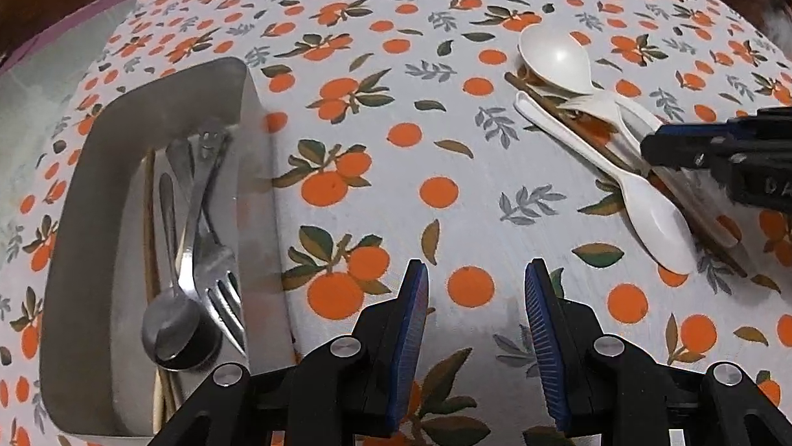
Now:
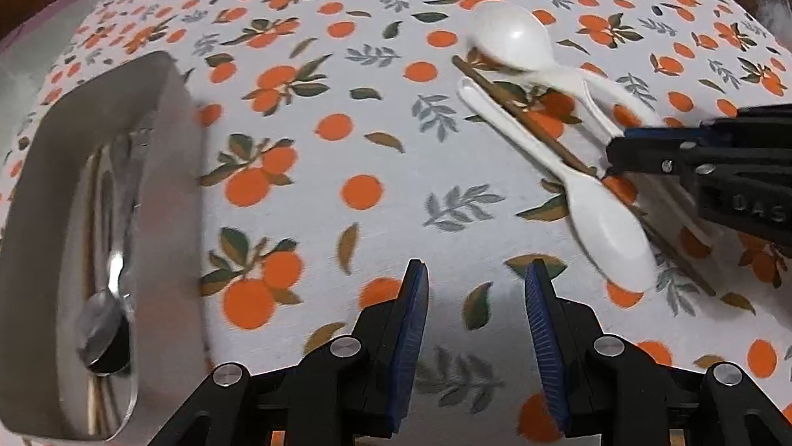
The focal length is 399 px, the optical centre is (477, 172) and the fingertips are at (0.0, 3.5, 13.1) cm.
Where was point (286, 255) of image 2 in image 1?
[371, 249]
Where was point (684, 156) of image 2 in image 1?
[716, 149]
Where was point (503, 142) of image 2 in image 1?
[560, 148]
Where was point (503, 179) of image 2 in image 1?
[563, 181]
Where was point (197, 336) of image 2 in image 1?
[283, 327]
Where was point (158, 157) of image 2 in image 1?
[244, 155]
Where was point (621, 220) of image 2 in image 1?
[668, 212]
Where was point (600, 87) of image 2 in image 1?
[635, 102]
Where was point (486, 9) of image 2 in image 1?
[528, 30]
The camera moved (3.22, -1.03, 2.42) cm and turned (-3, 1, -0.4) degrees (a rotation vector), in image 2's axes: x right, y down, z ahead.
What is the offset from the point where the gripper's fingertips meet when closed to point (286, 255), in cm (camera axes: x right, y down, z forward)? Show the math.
Match in image 1: (371, 249)
Lens distortion: too large to triangulate
Depth ≈ 16.6 cm
Right of the camera ≈ -8.8 cm
Down from the camera ≈ 3.8 cm
From the fingertips = (right, down, depth) - fingertips = (-8.8, 3.8, 16.6) - (0.0, 3.5, 13.1) = (-8.8, 0.3, 3.5) cm
Between the fingers? no
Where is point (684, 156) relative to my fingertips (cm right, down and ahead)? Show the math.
Match in image 1: (716, 149)
Lens distortion: too large to triangulate
Depth ≈ 14.7 cm
Right of the camera ≈ 8.4 cm
Down from the camera ≈ -0.6 cm
From the fingertips = (right, down, depth) - fingertips = (8.4, -0.6, 14.7) - (0.0, 3.5, 13.1) = (8.4, -4.1, 1.6) cm
Between the fingers? no
